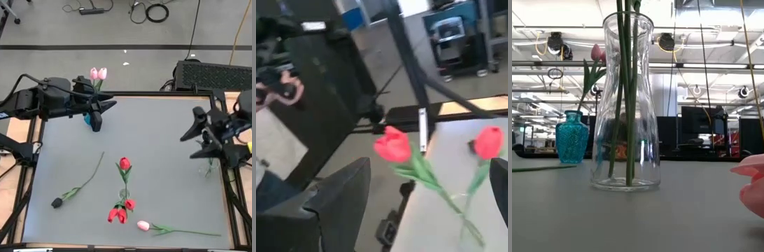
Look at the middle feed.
- The red tulips @ (396, 148) within 30 centimetres of the fingers' ends?
- yep
